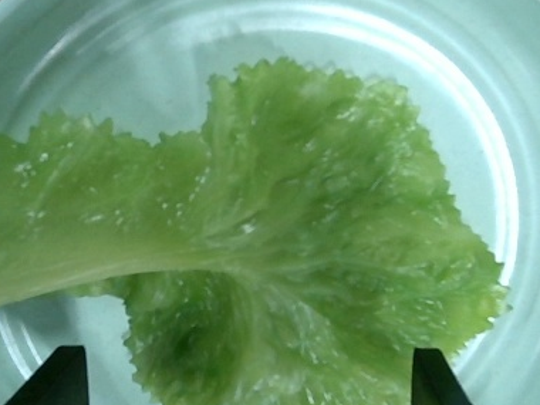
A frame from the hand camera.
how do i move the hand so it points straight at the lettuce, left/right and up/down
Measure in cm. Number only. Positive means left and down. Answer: -1.0, -4.4
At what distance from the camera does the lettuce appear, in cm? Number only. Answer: 14.6
